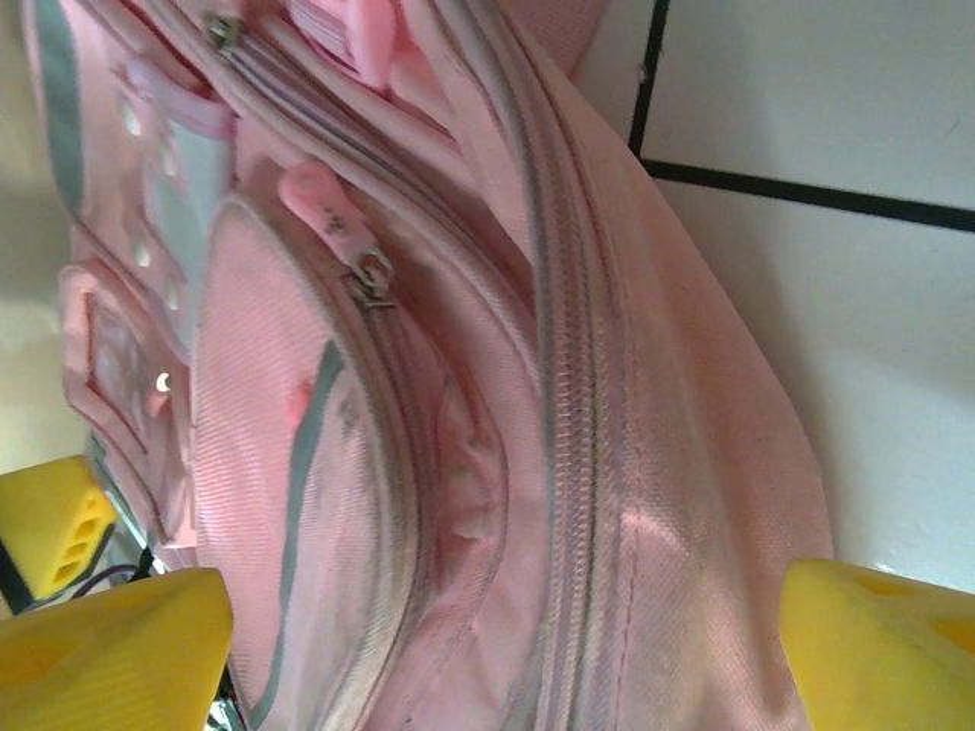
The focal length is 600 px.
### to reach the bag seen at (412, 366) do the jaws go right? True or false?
False.

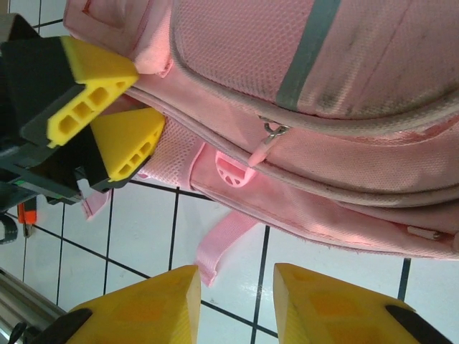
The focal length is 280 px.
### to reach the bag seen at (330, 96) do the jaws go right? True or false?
True.

